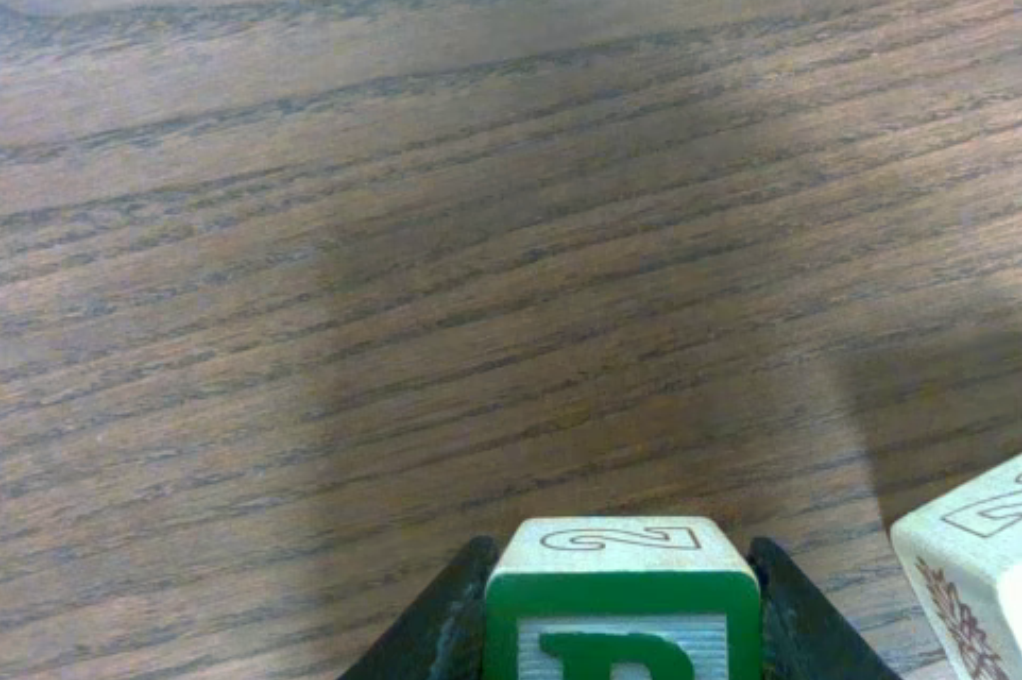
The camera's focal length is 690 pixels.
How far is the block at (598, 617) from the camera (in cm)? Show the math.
Real span: about 2.8 cm
Edges: (487, 617), (757, 617)
Apparent span = 757 - 487 = 270 px
Distance from the camera = focal length * real span / apparent span = 690 * 2.8 / 270 = 7.2 cm
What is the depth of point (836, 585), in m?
0.104
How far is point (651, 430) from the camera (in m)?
0.105
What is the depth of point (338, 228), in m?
0.106
